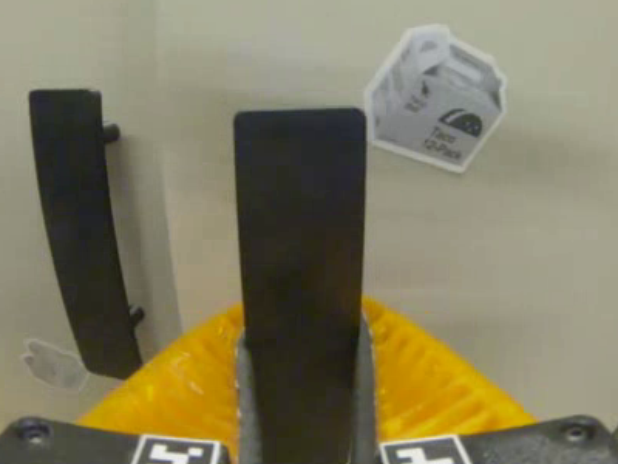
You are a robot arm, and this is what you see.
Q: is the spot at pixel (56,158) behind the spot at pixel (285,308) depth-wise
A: yes
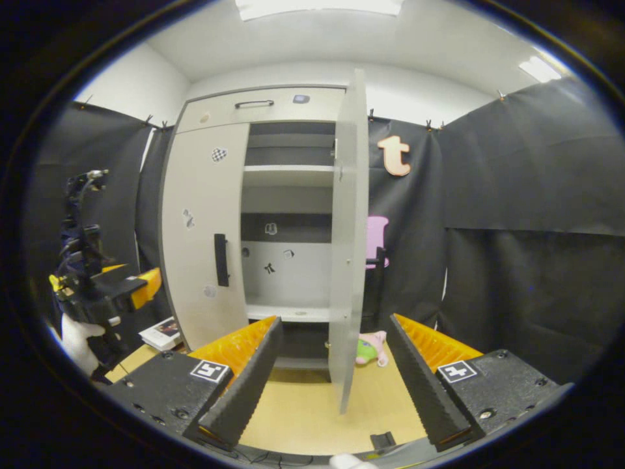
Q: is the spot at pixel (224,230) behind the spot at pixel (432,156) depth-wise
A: no
